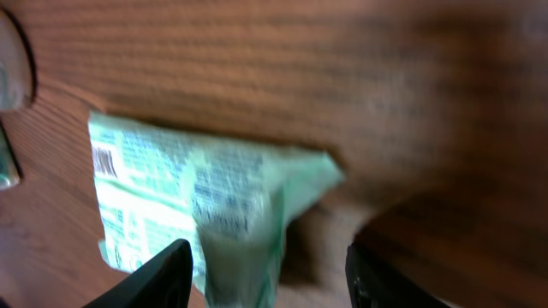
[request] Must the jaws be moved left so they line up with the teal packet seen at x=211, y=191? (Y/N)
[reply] Y
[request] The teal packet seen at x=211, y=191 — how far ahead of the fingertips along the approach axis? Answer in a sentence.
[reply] Measured along the approach axis, the fingertips are short of the teal packet seen at x=211, y=191 by 0.4 inches.
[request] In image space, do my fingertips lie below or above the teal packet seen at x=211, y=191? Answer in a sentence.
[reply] The fingertips appear below the teal packet seen at x=211, y=191 in the photo.
